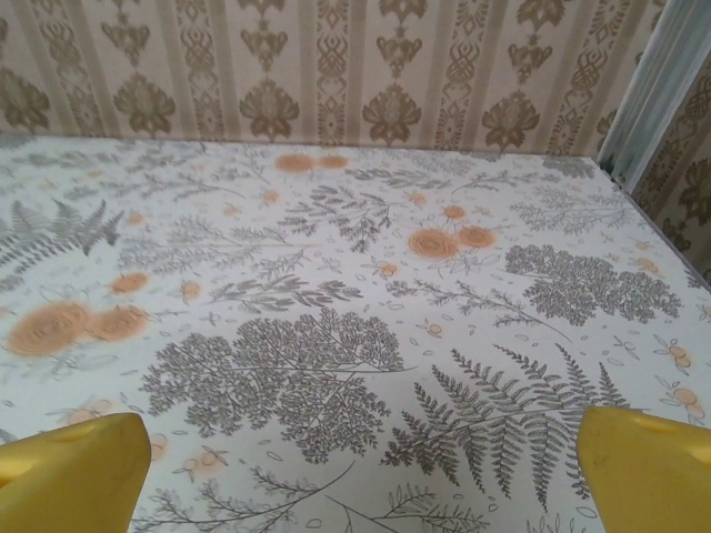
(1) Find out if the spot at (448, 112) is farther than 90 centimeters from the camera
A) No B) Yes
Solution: A)
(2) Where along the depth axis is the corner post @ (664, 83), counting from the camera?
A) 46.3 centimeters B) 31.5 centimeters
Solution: A)
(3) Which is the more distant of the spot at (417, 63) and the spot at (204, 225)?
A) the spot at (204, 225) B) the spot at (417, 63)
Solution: B)
